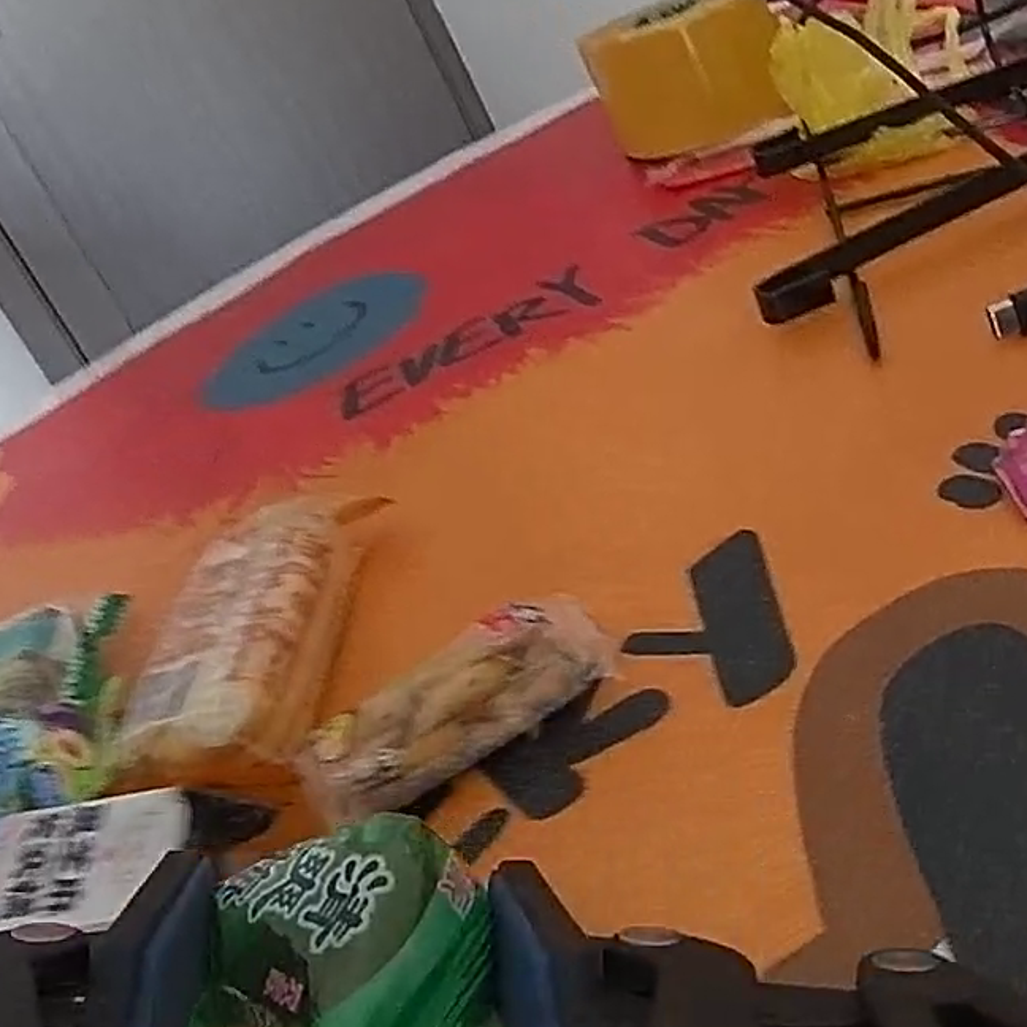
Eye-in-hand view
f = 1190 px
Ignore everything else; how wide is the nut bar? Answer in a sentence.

Measured across, the nut bar comes to 2.2 centimetres.

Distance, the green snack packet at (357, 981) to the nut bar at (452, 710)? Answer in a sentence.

The 3D distance between the green snack packet and the nut bar comes to 10.7 centimetres.

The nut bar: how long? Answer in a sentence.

Based on the photo, the length of the nut bar is estimated at 6.5 centimetres.

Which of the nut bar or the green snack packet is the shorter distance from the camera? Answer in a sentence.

Between the nut bar and the green snack packet, the one more in the foreground is the green snack packet.

